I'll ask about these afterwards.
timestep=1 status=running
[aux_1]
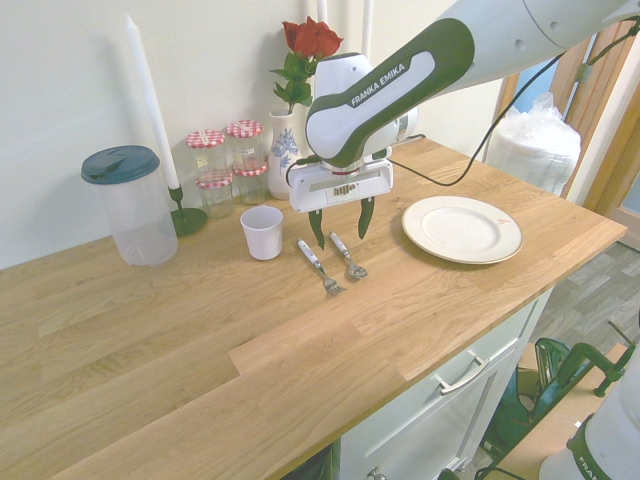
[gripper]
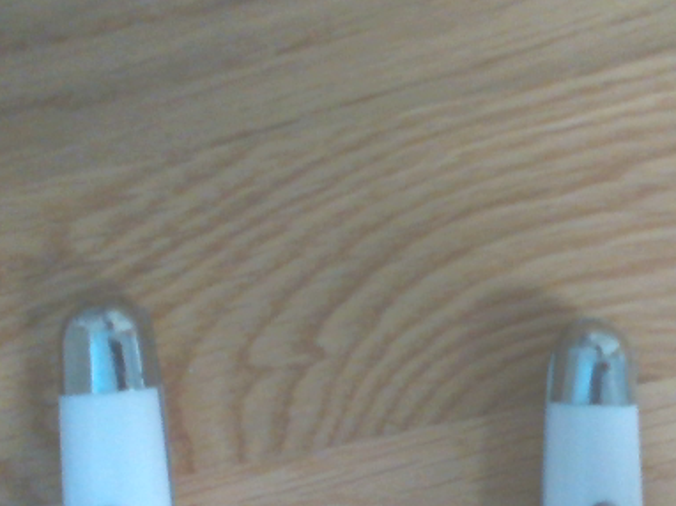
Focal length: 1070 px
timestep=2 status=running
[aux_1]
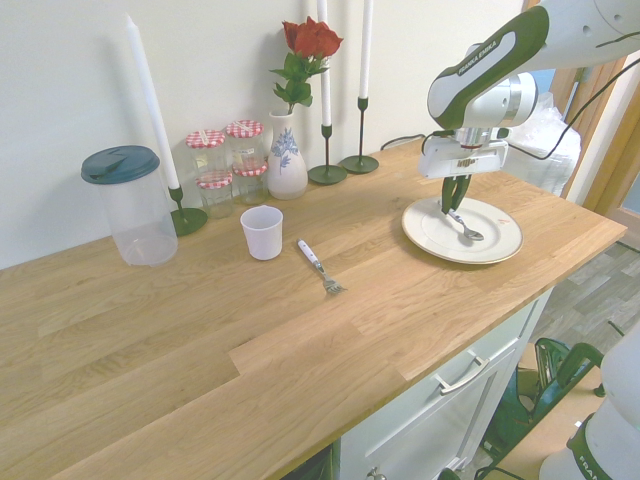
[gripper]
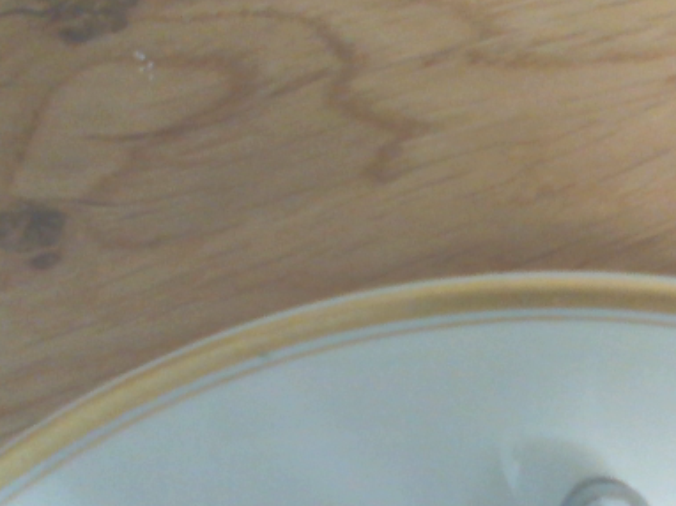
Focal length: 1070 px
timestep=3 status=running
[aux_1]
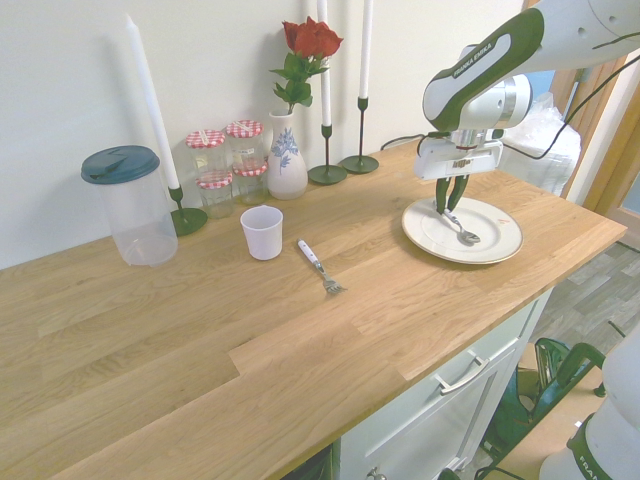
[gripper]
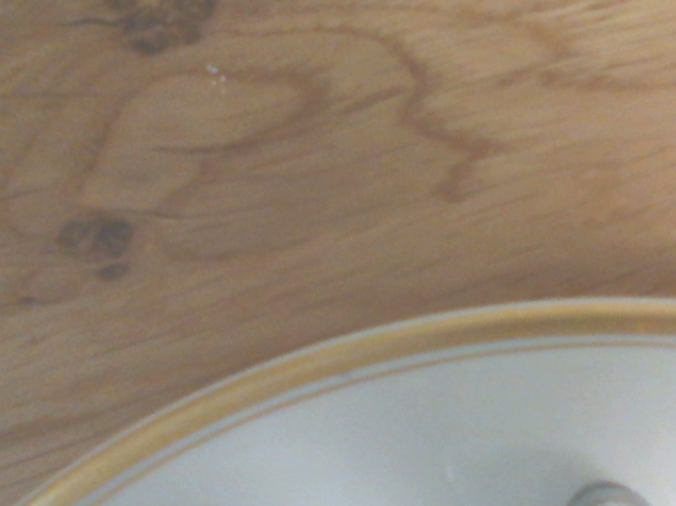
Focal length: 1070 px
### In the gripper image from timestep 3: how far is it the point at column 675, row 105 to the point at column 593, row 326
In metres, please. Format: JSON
{"value_m": 0.05}

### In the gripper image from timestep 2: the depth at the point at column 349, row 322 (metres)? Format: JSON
{"value_m": 0.15}

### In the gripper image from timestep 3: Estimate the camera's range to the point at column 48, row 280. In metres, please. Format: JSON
{"value_m": 0.18}

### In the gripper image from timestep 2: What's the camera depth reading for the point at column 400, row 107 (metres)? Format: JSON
{"value_m": 0.18}

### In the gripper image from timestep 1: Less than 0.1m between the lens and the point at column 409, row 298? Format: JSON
{"value": false}

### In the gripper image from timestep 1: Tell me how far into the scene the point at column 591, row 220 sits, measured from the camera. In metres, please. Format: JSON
{"value_m": 0.17}

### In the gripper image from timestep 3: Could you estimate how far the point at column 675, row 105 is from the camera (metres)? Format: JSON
{"value_m": 0.17}

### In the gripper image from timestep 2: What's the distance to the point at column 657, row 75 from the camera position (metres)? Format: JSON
{"value_m": 0.18}

